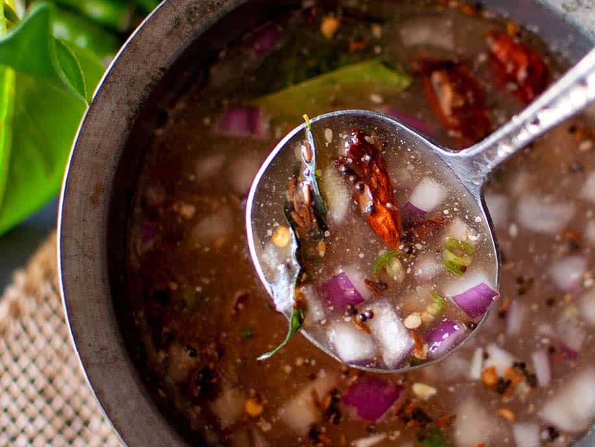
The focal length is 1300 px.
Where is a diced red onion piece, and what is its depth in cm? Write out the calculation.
Location: (372, 396)
Edges: (345, 405), (401, 386)
Size in pixels = sqrt((401 - 345)**2 + (405 - 386)**2) = 59 px
True size ~ 1.3 cm
Depth = focal length * true size / size in pixels = 1300 * 1.3 / 59 = 28.6 cm
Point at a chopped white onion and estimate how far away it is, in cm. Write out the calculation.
Location: (389, 334)
Edges: (377, 301), (400, 364)
Size in pixels = sqrt((400 - 377)**2 + (364 - 301)**2) = 67 px
True size ~ 1.3 cm
Depth = focal length * true size / size in pixels = 1300 * 1.3 / 67 = 25.2 cm
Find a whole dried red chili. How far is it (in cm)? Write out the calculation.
Location: (371, 186)
Edges: (353, 130), (394, 248)
Size in pixels = sqrt((394 - 353)**2 + (248 - 130)**2) = 125 px
True size ~ 2.5 cm
Depth = focal length * true size / size in pixels = 1300 * 2.5 / 125 = 26.0 cm
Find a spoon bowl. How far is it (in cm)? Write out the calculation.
Location: (276, 192)
Edges: (248, 234), (479, 182)
Size in pixels = sqrt((479 - 248)**2 + (234 - 182)**2) = 237 px
True size ~ 4.8 cm
Depth = focal length * true size / size in pixels = 1300 * 4.8 / 237 = 26.3 cm
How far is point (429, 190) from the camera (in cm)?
26.4
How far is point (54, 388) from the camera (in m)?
0.30
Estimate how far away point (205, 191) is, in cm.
27.8
